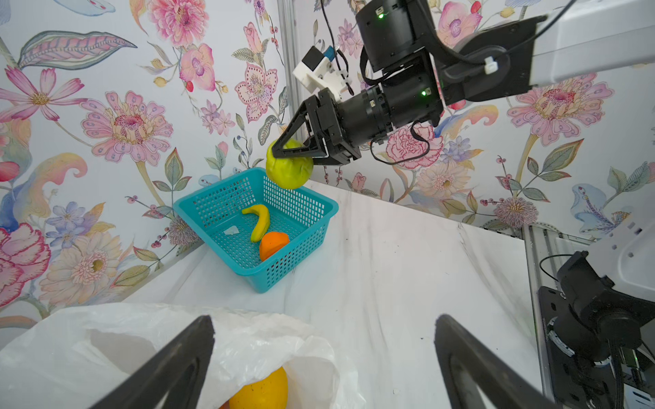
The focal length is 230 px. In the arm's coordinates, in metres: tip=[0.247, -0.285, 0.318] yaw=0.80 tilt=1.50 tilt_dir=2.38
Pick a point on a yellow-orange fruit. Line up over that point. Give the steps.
Yellow-orange fruit: pixel (262, 389)
Spot straight below the gripper: below the picture
Offset right in the picture ~ -0.087 m
Offset up in the picture ~ 0.077 m
Picture right, in the arm's axes = (cos(yaw), sin(yaw)) = (cos(0.80), sin(0.80)) = (0.697, 0.717)
Picture up, in the arm's axes = (-sin(yaw), cos(yaw)) = (-0.717, 0.697)
Move = offset right * picture right + offset up * picture up = -0.087 * (0.697, 0.717) + 0.077 * (-0.717, 0.697) = (-0.116, -0.009) m
New position = tip + move = (0.247, -0.285) + (-0.116, -0.009) = (0.131, -0.294) m
Length of the move = sqrt((-0.116)**2 + (-0.009)**2) = 0.116 m
Already lined up (within 0.02 m)? 0.116 >= 0.02, so no
